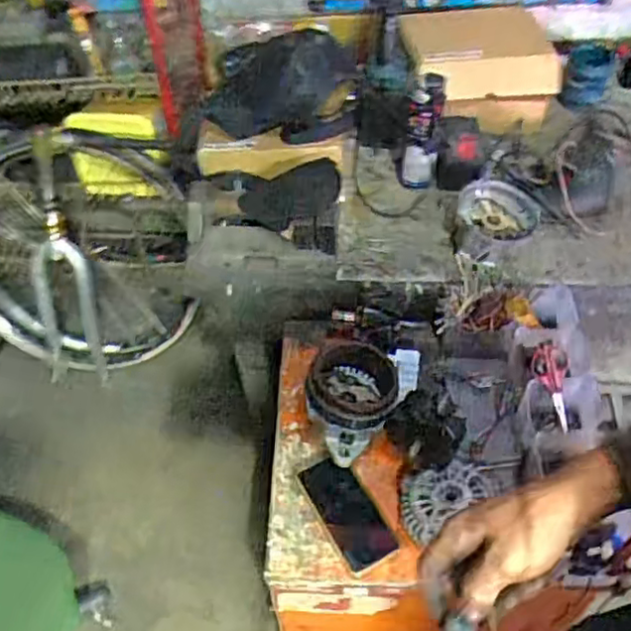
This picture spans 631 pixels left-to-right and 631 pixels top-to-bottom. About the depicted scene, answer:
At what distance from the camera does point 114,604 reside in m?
1.346

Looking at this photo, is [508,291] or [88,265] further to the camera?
[88,265]

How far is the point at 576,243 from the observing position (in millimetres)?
1176

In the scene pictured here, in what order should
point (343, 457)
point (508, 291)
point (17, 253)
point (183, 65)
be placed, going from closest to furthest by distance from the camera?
point (343, 457), point (508, 291), point (183, 65), point (17, 253)

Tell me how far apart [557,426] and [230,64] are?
0.853 m

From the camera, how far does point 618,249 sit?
119.8cm

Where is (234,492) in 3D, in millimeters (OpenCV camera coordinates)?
(-177, 387, 1449)

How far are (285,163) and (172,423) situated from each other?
0.630 metres

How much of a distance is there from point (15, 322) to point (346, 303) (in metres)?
1.017

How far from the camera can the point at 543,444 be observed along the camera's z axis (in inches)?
36.61

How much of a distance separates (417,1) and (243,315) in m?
0.801

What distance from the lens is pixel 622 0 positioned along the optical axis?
4.695 feet

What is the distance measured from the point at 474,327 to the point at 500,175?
349 millimetres

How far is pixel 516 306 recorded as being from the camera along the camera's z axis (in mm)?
1042

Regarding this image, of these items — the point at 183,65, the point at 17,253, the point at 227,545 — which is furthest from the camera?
the point at 17,253

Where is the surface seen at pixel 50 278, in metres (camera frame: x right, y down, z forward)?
(-0.623, -0.087, 1.554)

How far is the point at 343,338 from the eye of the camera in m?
1.096

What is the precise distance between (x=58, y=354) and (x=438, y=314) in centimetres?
112.8

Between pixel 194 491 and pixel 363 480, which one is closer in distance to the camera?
pixel 363 480

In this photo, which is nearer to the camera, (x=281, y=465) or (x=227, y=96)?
(x=281, y=465)

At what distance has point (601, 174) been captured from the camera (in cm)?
124.8

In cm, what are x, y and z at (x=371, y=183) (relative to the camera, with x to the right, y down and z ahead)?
(10.7, -25.3, 126.5)

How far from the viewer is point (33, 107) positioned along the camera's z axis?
1.441 metres
